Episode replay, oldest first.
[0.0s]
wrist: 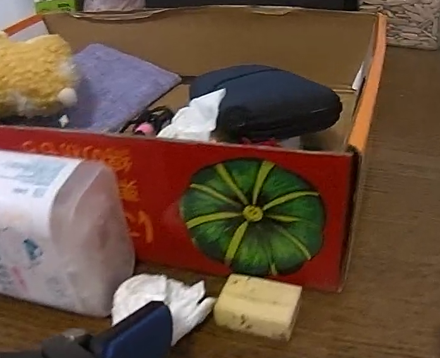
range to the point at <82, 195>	17.0 cm
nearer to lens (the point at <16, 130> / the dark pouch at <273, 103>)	The point at <16, 130>
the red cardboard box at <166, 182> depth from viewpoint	18.8 cm
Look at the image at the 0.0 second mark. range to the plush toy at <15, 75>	30.0 cm
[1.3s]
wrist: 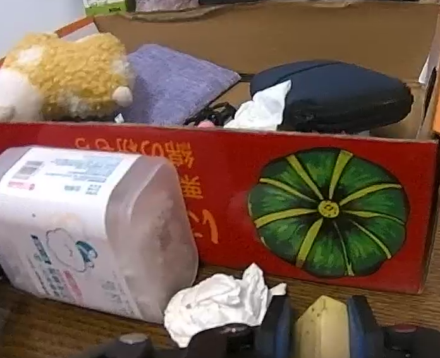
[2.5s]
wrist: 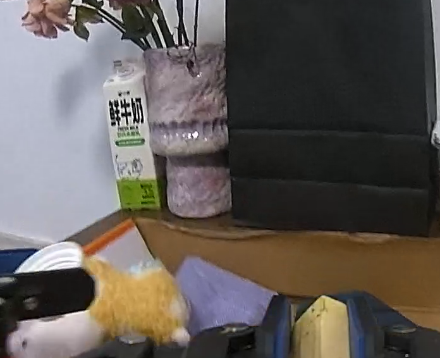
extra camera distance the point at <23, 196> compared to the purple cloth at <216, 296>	69.3 cm
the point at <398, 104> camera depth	48.7 cm
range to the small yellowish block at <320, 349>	11.1 cm
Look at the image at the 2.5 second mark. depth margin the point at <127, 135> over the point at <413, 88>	25.2 cm
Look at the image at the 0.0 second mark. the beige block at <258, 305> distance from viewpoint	18.1 cm
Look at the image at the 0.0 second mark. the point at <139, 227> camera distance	20.9 cm
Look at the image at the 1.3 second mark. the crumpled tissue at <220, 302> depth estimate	16.6 cm
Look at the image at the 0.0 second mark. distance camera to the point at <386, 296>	19.4 cm
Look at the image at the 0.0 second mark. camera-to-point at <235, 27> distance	38.2 cm
